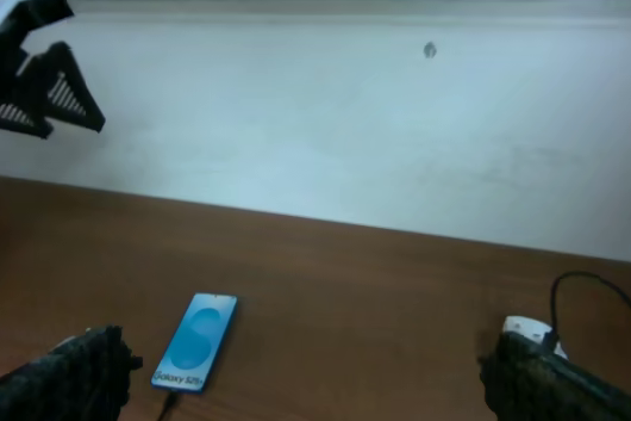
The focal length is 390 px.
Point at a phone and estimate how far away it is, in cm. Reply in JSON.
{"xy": [183, 369], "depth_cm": 51.1}
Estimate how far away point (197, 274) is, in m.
0.67
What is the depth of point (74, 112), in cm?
34.1
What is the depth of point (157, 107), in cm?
74.4
